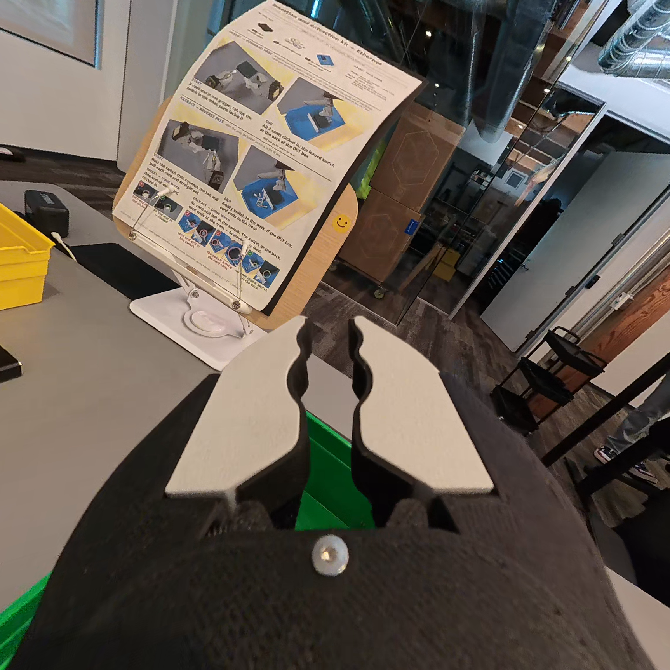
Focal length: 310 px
### Which of point (x=544, y=415) and point (x=441, y=213) is at the greater distance from the camera?
It would be point (x=441, y=213).

### For this image, is the camera closer to point (x=545, y=197) or not, when compared with point (x=2, y=627)? Write 1 for yes and 0 for no.
0

### What distance separates point (x=131, y=18) from the camera, in metres?
Depth: 2.57 metres.

### Depth comparison between point (x=502, y=281) and point (x=453, y=460): which is farther?
Looks like point (x=502, y=281).

### Please estimate how far point (x=502, y=281) lies from point (x=545, y=197). (in metres)
I get 1.19 metres.

